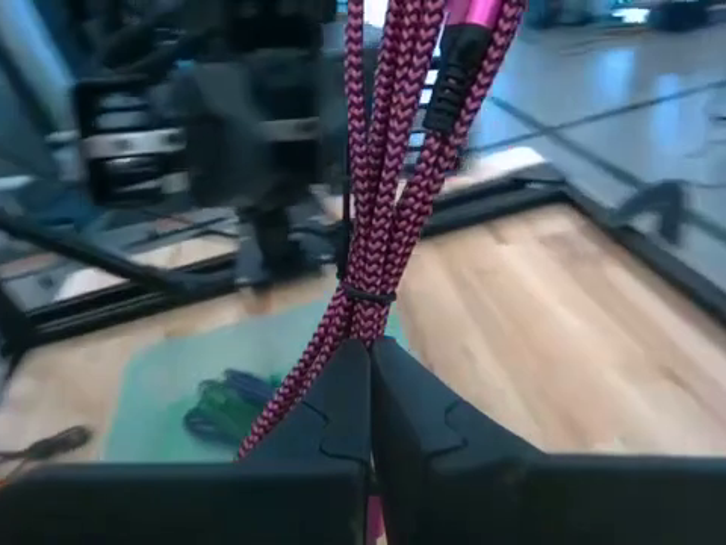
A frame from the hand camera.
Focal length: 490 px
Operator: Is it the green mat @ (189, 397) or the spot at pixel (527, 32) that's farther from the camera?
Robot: the spot at pixel (527, 32)
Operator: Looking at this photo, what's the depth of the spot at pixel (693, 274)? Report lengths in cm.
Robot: 47.1 cm
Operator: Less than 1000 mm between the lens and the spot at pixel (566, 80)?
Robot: no
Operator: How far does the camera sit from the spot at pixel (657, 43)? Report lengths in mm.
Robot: 3588 mm
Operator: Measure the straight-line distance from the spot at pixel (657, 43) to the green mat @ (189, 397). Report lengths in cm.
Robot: 418.9 cm
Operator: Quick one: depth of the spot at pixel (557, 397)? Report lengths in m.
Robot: 0.406 m
